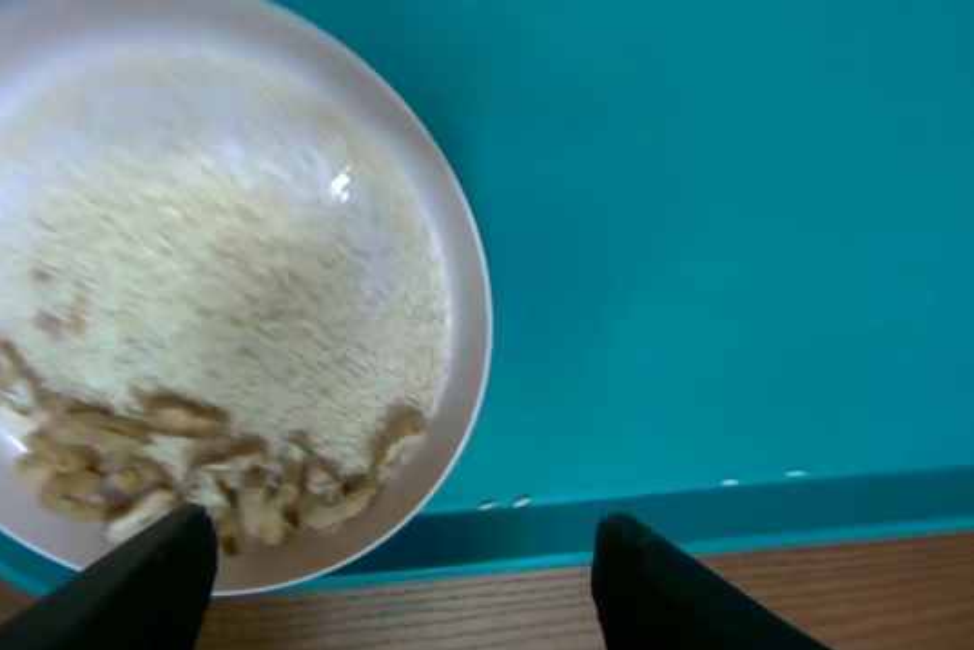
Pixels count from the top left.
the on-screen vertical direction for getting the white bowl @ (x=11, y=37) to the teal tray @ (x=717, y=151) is down
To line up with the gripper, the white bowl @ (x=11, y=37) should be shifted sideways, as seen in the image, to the right.
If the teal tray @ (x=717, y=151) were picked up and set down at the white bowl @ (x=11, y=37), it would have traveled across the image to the left.
